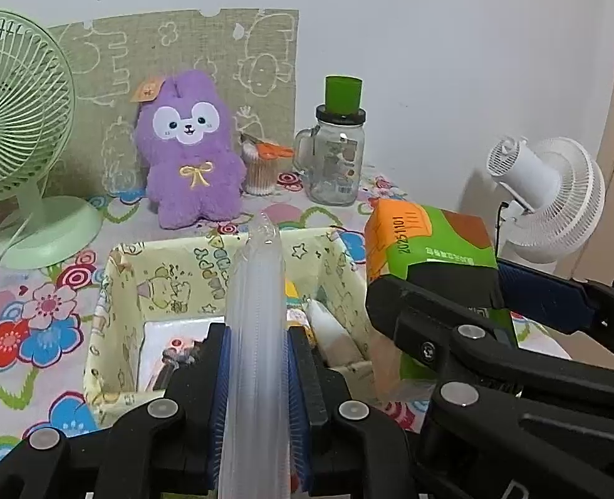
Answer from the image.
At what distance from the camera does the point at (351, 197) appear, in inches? Roughly 22.6 inches.
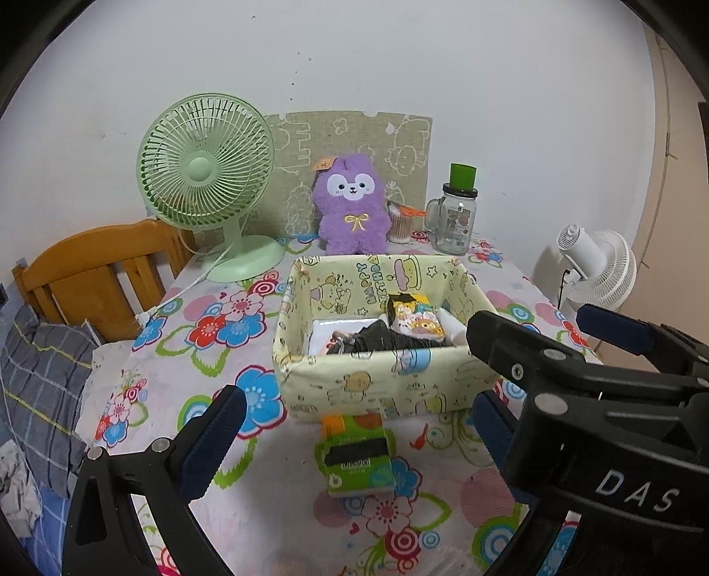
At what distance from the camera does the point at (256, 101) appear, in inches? Roughly 15.9 inches.
